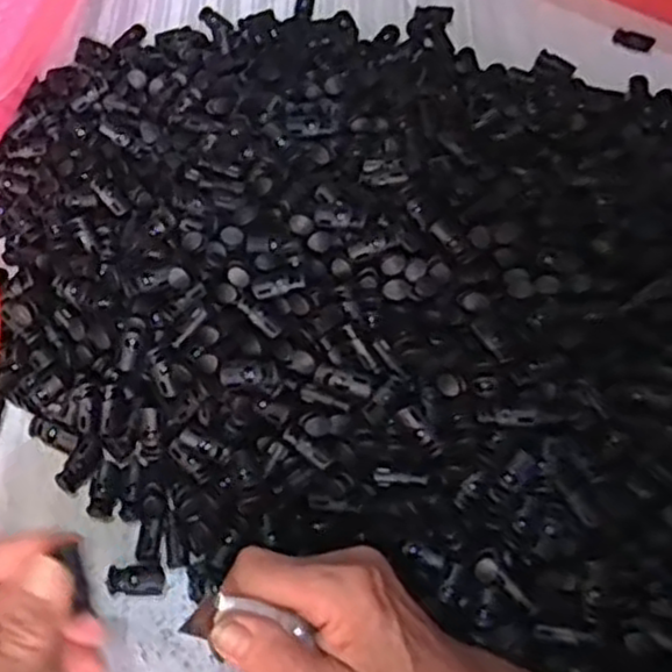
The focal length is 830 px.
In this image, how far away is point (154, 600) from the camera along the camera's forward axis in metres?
0.398

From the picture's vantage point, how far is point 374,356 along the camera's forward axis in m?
0.420

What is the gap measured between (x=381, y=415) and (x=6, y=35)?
1.157 ft

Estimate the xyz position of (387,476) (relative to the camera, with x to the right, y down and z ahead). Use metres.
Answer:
(0.021, 0.065, 0.414)

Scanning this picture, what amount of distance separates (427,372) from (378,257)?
0.204 ft

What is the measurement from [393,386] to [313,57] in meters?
0.260

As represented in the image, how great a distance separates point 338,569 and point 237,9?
409 mm

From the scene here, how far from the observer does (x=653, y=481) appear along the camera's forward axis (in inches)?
17.08

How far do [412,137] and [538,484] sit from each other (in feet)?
0.647

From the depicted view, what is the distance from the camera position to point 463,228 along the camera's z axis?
452 millimetres

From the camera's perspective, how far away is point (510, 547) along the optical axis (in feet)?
1.377

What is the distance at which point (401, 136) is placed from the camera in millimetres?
481

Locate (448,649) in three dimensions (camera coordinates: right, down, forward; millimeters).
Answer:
(43, 130, 375)

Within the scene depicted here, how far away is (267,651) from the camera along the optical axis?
0.334 m

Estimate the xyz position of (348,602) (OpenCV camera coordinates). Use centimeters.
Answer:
(0.2, 10.4, 34.5)

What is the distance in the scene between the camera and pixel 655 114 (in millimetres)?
588

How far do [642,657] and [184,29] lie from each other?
44.8 centimetres

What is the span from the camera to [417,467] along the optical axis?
41.7cm
